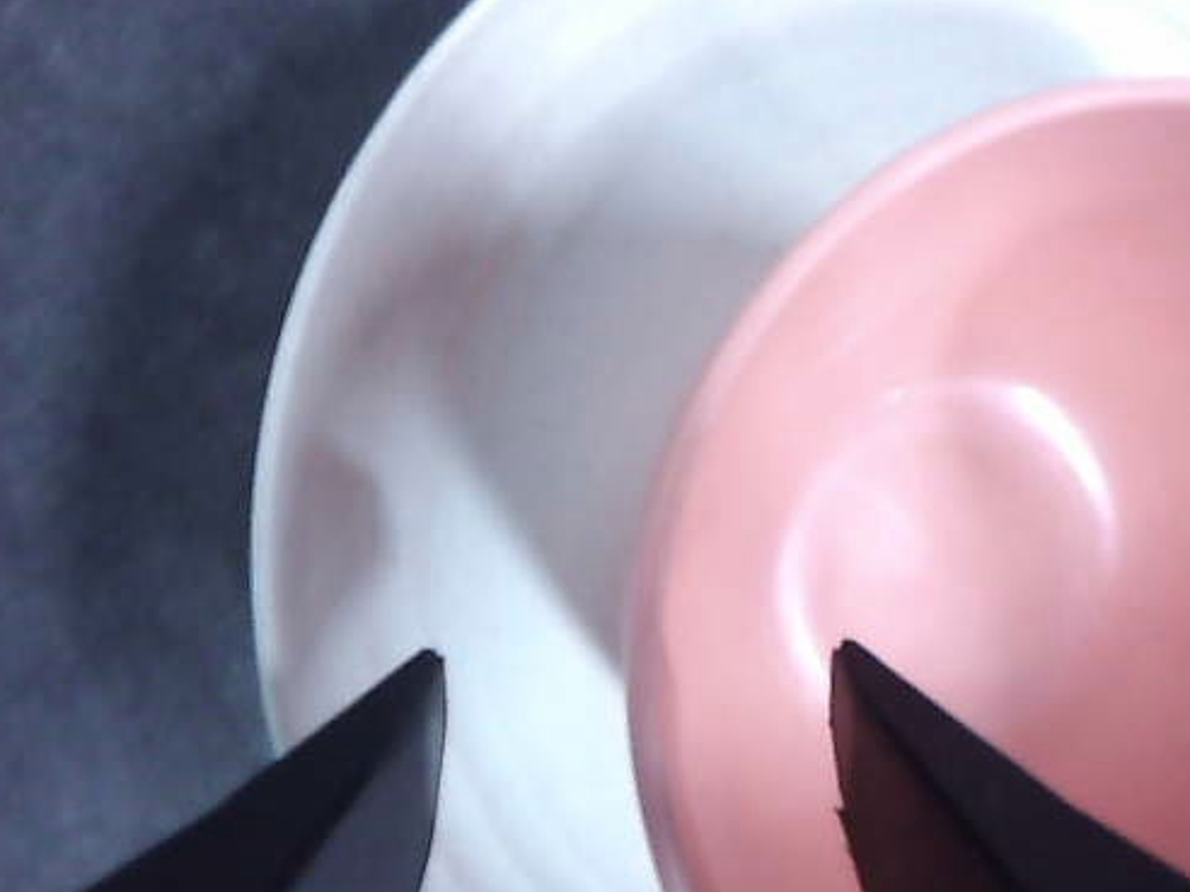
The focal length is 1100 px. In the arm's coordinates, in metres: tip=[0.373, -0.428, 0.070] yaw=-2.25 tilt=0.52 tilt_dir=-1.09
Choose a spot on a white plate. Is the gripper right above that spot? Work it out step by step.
White plate: at (777, 8)
Where the gripper would land: (650, 678)
Error right in the image ≈ 0.024 m
Error up in the image ≈ 0.091 m
Image right, in the arm's axes = (cos(yaw), sin(yaw)) = (cos(-2.25), sin(-2.25)) = (-0.628, -0.778)
Image up, in the arm's axes = (-sin(yaw), cos(yaw)) = (0.778, -0.628)
Move = error right × image right + error up × image up = 0.024 × (-0.628, -0.778) + 0.091 × (0.778, -0.628) = (0.056, -0.076) m
Target = tip + move = (0.373, -0.428) + (0.056, -0.076) = (0.429, -0.504) m
Length of the move = √(0.056² + (-0.076)²) = 0.094 m
Lined up (within 0.02 m)? 0.094 ≥ 0.02, so no
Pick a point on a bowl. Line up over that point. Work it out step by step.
Bowl: at (1046, 436)
Where the gripper would land: (650, 678)
Error right in the image ≈ 0.069 m
Error up in the image ≈ 0.031 m
Image right, in the arm's axes = (cos(yaw), sin(yaw)) = (cos(-2.25), sin(-2.25)) = (-0.628, -0.778)
Image up, in the arm's axes = (-sin(yaw), cos(yaw)) = (0.778, -0.628)
Move = error right × image right + error up × image up = 0.069 × (-0.628, -0.778) + 0.031 × (0.778, -0.628) = (-0.019, -0.073) m
Target = tip + move = (0.373, -0.428) + (-0.019, -0.073) = (0.354, -0.501) m
Length of the move = √((-0.019)² + (-0.073)²) = 0.075 m
Already lined up (within 0.02 m)? 0.075 ≥ 0.02, so no
